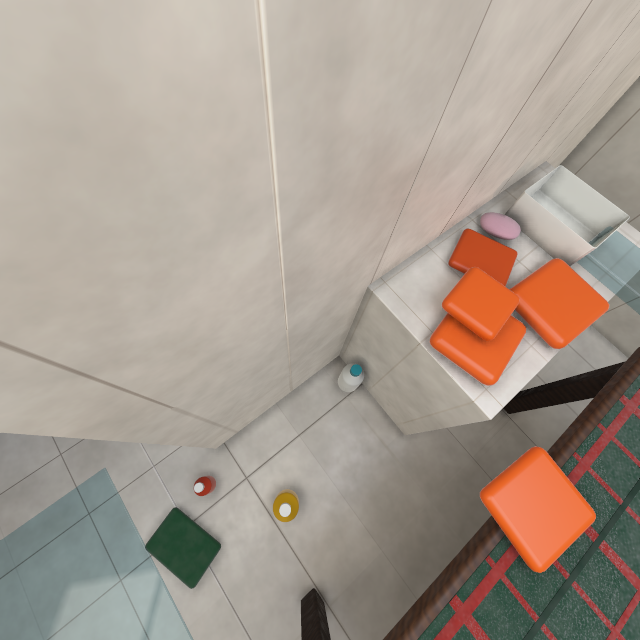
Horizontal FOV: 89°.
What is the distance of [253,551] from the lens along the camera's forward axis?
1.279m

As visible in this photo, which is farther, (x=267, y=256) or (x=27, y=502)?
(x=27, y=502)

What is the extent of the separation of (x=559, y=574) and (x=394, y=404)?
722 millimetres

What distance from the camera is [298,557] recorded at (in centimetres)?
128.1

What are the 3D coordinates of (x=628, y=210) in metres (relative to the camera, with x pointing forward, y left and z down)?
(1.356, -1.295, -0.460)

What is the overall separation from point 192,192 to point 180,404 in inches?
21.34

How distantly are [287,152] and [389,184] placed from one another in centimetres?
25.8

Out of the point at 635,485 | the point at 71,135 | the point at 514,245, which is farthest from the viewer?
the point at 514,245

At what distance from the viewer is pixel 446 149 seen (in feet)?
1.893

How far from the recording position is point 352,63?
0.302 m

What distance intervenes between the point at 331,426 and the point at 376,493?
0.333 meters

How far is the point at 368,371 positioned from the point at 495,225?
28.45 inches

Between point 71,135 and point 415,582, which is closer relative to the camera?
point 71,135

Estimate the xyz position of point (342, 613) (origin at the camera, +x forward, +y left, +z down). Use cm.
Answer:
(122.3, -8.5, 111.1)

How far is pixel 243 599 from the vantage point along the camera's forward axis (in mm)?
1220

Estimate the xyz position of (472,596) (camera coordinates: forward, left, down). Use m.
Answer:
(0.658, -0.311, 0.563)

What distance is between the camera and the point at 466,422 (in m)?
0.936

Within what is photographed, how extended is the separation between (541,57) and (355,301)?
65.0 centimetres

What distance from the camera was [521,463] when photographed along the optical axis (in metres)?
0.736

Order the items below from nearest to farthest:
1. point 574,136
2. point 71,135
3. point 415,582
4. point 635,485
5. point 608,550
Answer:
point 71,135 → point 608,550 → point 635,485 → point 574,136 → point 415,582

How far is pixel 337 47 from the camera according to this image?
279 millimetres

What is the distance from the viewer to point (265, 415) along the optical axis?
4.856ft

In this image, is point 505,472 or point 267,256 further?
point 505,472
